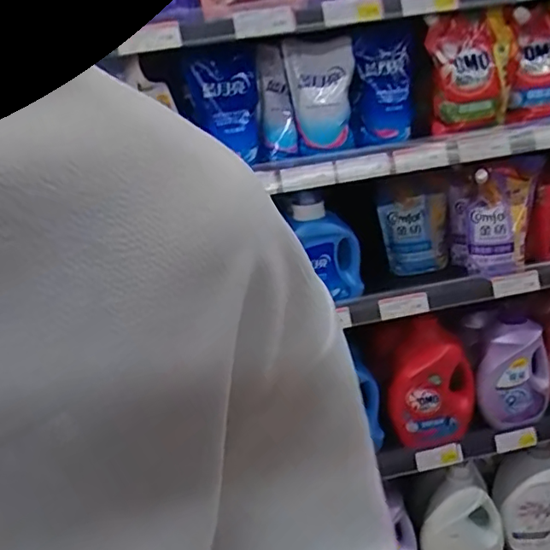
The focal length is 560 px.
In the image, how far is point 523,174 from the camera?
42.03 inches

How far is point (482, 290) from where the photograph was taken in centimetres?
106.0

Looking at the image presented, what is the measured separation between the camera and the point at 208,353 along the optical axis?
0.713 feet

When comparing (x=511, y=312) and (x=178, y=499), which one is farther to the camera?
(x=511, y=312)

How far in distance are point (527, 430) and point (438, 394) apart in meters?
0.218

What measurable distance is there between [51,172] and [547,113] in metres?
1.026

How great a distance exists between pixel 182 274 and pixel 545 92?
98.4 centimetres

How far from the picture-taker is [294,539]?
36.1 cm

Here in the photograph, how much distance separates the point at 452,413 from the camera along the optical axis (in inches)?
48.15

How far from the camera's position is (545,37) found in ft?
3.271

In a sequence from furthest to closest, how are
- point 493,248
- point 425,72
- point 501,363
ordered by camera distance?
1. point 501,363
2. point 493,248
3. point 425,72

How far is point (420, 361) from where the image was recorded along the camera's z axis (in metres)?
1.180

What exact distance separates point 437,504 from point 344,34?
1.050m

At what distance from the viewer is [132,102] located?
0.680ft

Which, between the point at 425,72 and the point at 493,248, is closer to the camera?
the point at 425,72

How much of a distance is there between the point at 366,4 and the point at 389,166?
262 millimetres

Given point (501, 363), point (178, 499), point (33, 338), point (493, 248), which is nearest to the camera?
point (33, 338)

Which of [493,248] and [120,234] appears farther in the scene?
[493,248]

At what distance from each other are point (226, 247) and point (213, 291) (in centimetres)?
1.8

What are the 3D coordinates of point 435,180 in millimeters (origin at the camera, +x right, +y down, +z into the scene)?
(328, -193, 1156)

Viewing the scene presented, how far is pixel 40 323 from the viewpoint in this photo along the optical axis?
187 millimetres

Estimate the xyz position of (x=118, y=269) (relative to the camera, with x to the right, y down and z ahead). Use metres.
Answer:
(-0.054, -0.002, 0.196)

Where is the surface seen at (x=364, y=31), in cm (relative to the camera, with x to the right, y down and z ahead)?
(15.1, -41.2, 95.3)
